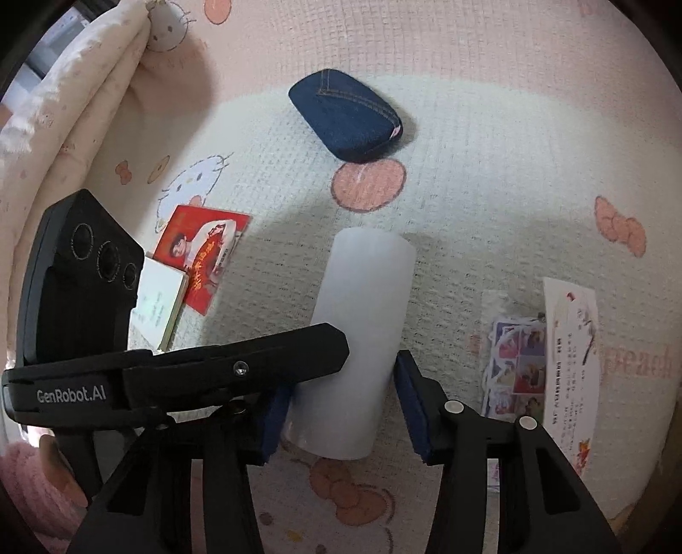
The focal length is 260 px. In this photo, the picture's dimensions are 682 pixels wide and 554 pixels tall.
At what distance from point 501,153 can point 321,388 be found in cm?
18.2

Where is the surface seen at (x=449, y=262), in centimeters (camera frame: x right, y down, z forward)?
(5.7, -1.3, 13.2)

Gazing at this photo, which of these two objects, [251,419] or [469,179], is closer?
[251,419]

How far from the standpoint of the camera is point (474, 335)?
0.116 m

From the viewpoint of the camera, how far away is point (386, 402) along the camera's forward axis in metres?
0.120

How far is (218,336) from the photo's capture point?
168 millimetres

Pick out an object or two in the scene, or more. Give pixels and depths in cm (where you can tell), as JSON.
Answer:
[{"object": "small book", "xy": [160, 307], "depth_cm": 19.7}, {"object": "printed card", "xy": [571, 358]}]

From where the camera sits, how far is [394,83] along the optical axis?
0.196 m

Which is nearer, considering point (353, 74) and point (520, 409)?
point (520, 409)

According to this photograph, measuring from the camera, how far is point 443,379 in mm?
114

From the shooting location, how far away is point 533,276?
11.2 cm

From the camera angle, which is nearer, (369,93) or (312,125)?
(369,93)

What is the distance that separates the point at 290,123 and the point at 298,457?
28.1 cm

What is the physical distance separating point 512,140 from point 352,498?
0.820 ft

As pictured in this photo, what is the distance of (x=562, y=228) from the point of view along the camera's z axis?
11.2 cm

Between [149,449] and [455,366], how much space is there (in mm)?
130

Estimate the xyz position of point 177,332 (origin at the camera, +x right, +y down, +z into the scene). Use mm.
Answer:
(-139, 38, 187)

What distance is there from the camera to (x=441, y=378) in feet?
0.377
